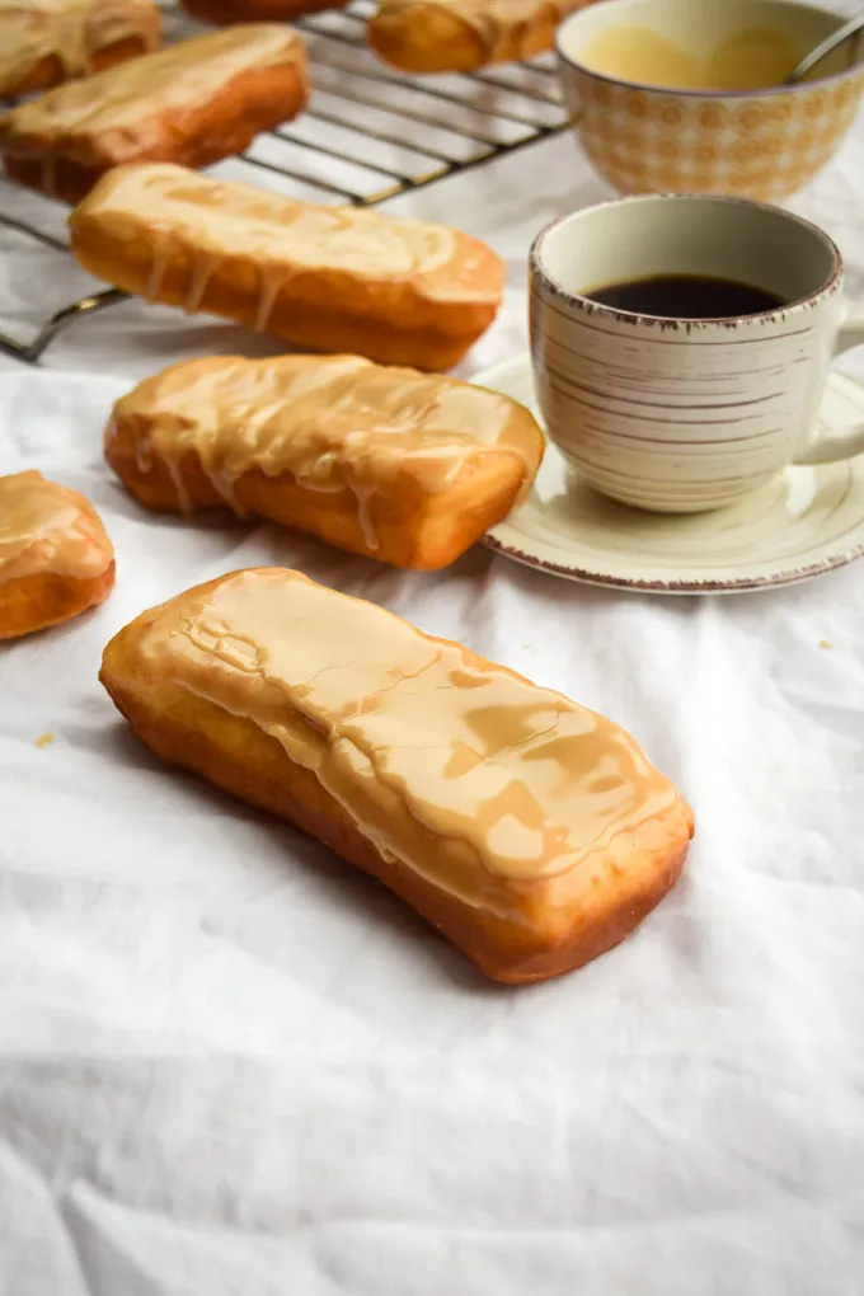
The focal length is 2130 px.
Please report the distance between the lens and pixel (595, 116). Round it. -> 67 centimetres
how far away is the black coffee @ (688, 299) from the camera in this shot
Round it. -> 57 centimetres
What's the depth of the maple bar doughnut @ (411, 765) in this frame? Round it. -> 46 centimetres
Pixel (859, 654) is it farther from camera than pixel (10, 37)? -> No
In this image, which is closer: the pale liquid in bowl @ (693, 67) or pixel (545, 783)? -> Pixel (545, 783)
